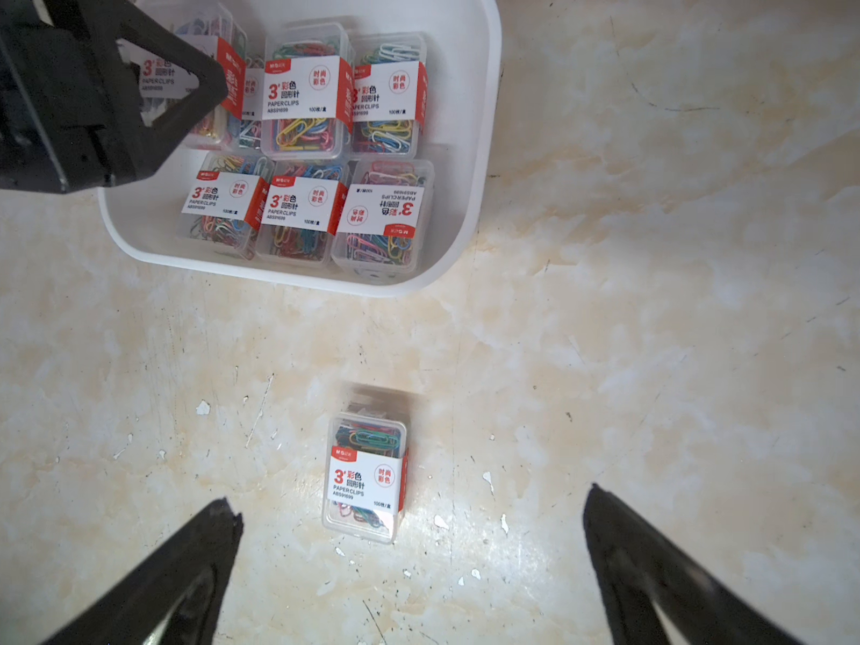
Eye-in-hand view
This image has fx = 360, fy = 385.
Q1. how far left right up down to get on the white rounded-rectangular plastic storage box at pixel (460, 25)
Measure in meters. Return JSON. Count right and up as positive.
A1. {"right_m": 0.025, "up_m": 0.133}

